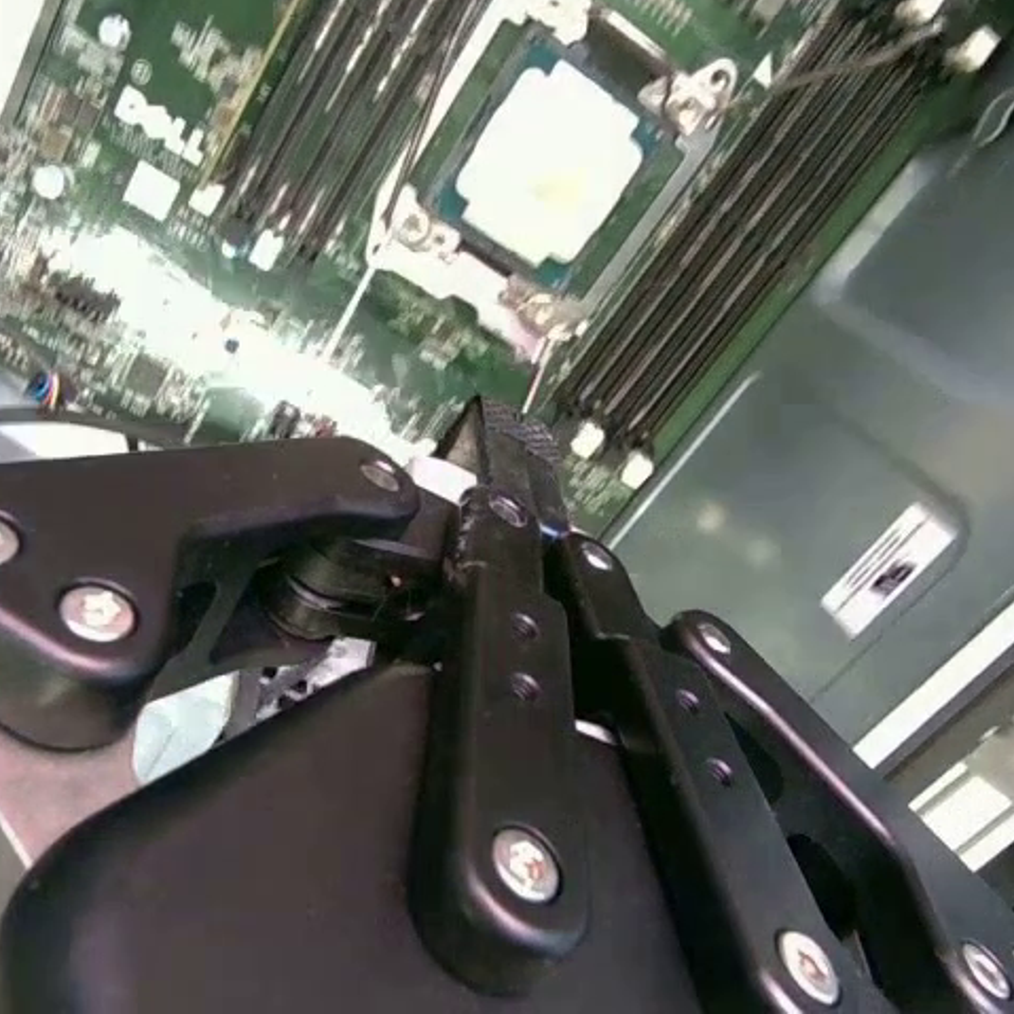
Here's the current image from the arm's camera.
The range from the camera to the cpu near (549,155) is 10 inches.
